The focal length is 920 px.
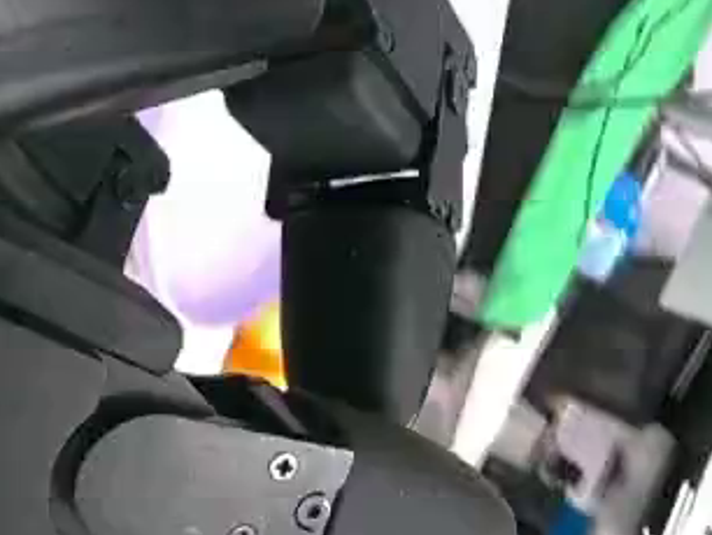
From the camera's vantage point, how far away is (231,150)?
0.378 meters

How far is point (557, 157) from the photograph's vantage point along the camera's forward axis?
0.777 metres

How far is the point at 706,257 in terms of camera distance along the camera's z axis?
1208 mm

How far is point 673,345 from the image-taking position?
5.936 feet

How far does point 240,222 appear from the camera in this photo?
1.354 feet

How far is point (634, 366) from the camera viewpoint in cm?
187.6

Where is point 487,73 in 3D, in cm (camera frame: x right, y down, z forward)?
(10.1, -15.0, 71.2)

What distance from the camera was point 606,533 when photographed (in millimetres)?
3885

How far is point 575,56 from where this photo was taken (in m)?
0.698

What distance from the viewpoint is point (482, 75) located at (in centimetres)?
69.9
